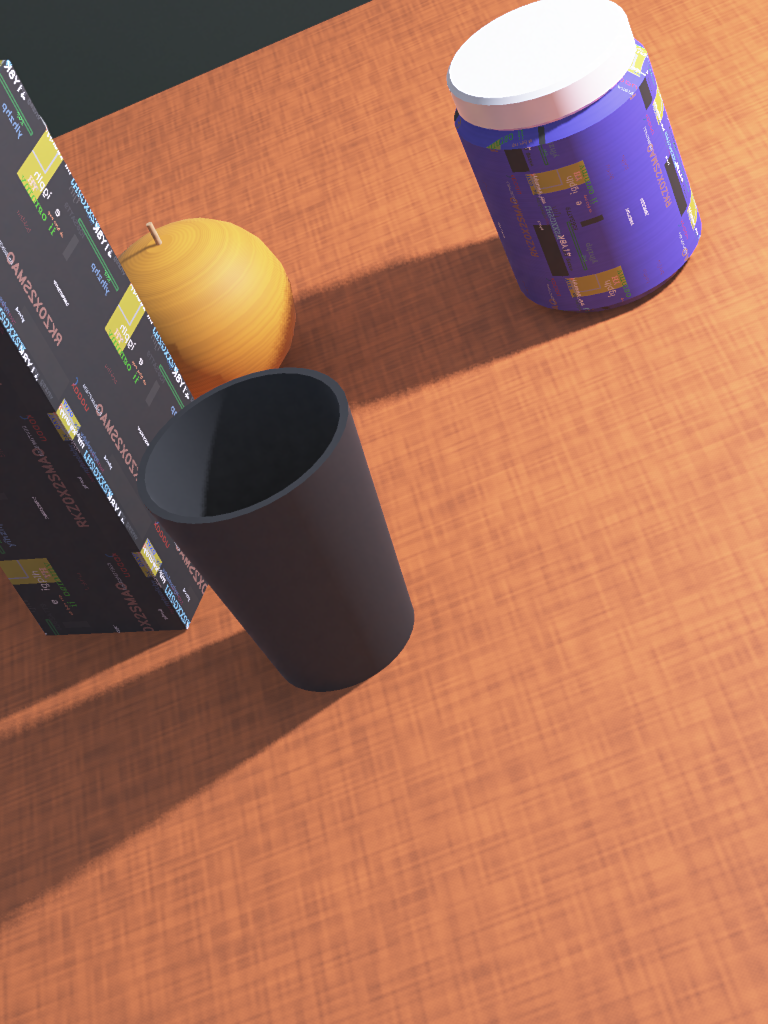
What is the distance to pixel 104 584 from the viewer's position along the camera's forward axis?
2.527ft

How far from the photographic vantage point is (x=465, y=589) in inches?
28.99

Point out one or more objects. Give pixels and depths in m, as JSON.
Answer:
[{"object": "cup", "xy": [293, 542], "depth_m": 0.667}]

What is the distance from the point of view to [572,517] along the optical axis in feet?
2.441

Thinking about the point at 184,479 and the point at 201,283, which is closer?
the point at 184,479

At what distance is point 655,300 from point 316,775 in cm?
25.3

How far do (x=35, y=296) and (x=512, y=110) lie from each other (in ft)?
0.645

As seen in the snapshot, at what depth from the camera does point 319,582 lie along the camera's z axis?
683mm

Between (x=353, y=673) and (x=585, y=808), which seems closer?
(x=585, y=808)

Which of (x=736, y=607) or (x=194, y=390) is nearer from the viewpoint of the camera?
(x=736, y=607)

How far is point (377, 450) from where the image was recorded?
816 millimetres

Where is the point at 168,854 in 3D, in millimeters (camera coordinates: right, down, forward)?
(-73, 116, 692)

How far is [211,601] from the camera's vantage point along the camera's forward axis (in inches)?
30.87

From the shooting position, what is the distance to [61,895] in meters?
0.696

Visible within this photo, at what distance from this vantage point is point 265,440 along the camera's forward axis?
2.375 ft

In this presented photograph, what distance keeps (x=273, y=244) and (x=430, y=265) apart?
97mm

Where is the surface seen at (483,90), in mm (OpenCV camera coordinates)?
(38, -160, 779)

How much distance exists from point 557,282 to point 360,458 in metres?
0.174
